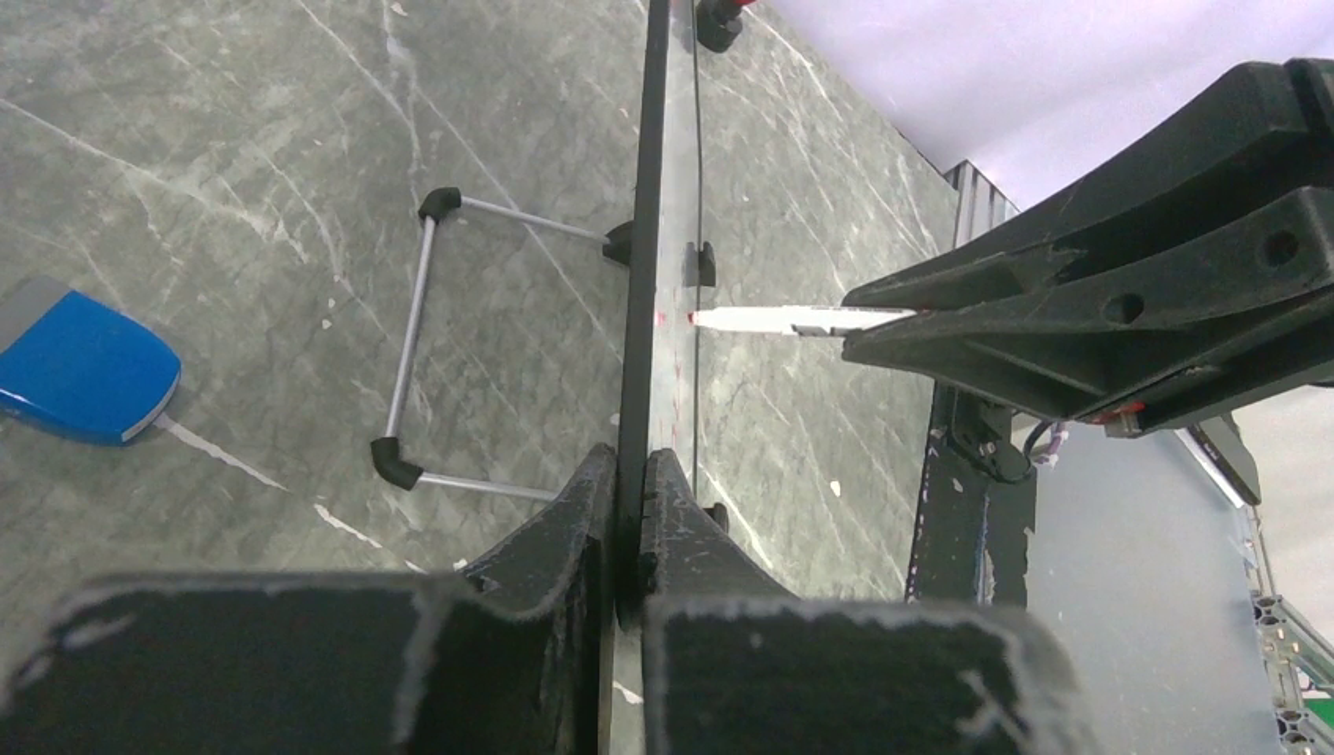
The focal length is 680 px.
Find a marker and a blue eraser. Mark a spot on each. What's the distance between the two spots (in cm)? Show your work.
Marker: at (781, 321), depth ~ 22.0 cm
Blue eraser: at (90, 370), depth ~ 22.5 cm
Difference across the image ~ 23.1 cm
Depth difference = 22.5 - 22.0 = 0.5 cm
Total distance = sqrt(difference across the image**2 + depth difference**2) = sqrt(23.1**2 + 0.5**2) = 23.1 cm
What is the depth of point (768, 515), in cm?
39.3
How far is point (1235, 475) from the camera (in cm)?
79.5
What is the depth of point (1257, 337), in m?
0.167
